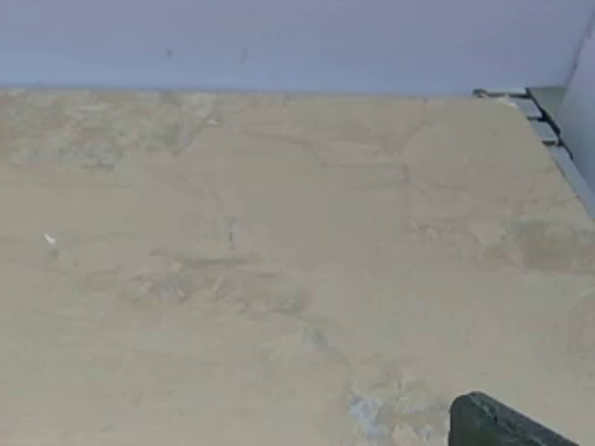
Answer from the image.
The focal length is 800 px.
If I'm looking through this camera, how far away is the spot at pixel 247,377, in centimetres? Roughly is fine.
33 centimetres.

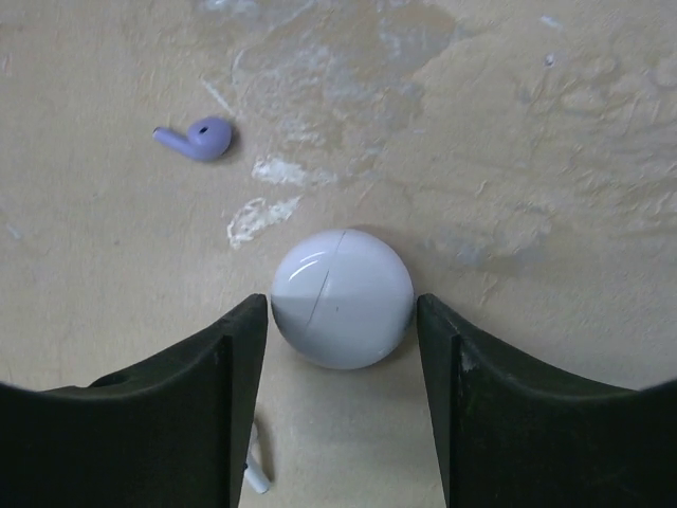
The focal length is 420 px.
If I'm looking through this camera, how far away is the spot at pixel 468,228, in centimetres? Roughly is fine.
15 centimetres.

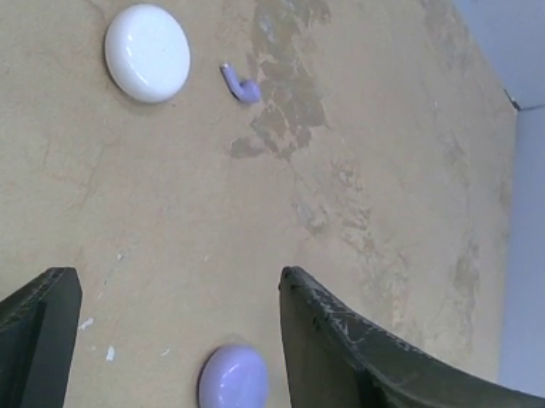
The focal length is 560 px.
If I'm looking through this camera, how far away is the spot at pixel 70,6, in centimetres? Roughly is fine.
25 centimetres.

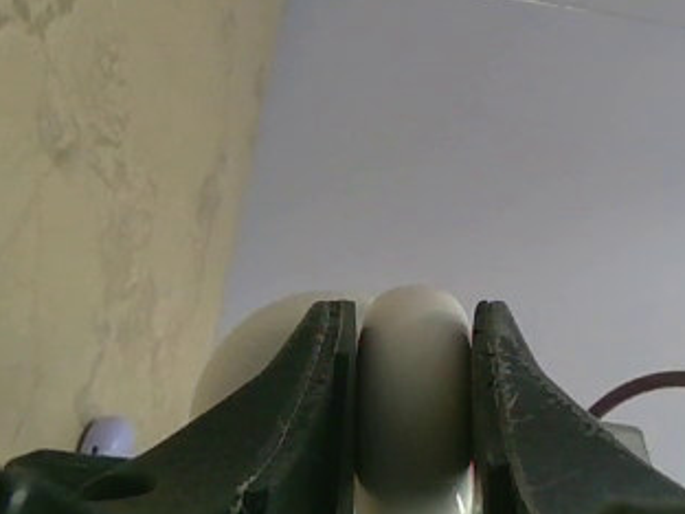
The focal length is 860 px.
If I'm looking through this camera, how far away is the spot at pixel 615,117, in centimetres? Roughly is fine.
91 centimetres.

